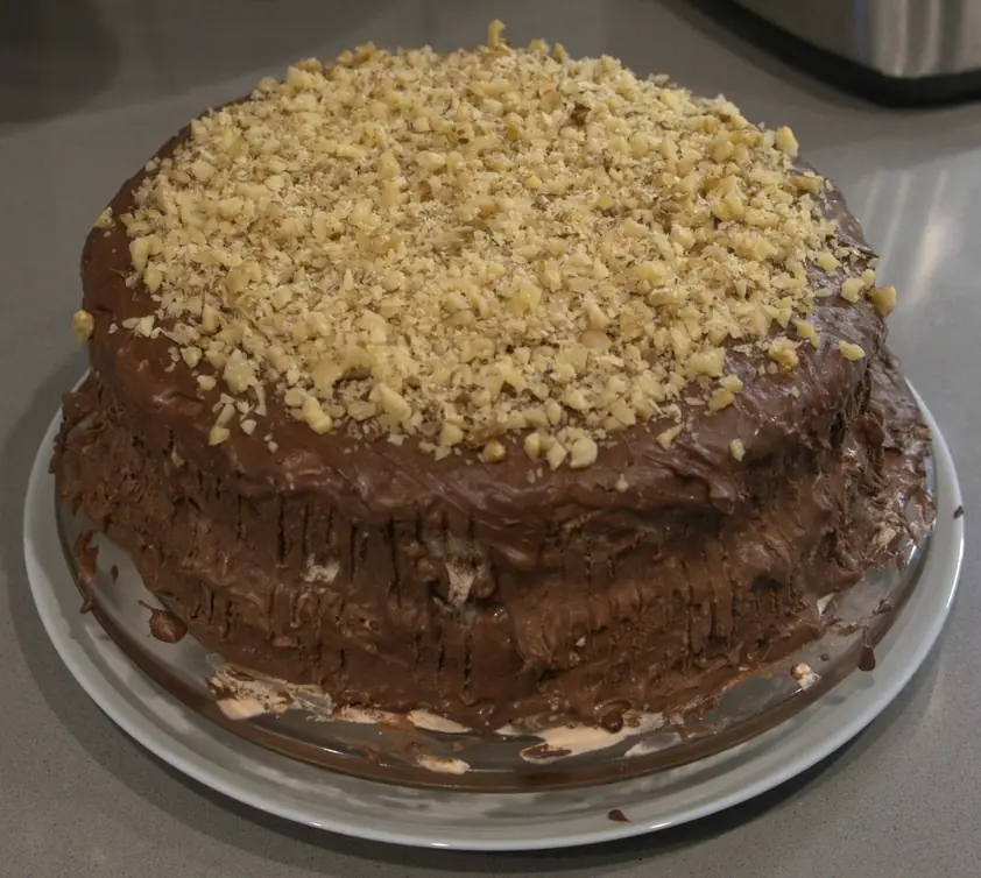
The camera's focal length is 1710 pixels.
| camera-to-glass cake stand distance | 0.52 metres. |
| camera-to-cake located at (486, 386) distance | 0.51 metres. |
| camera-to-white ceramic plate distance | 0.52 metres. |
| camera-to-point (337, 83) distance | 0.65 metres. |
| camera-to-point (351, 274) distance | 0.55 metres. |
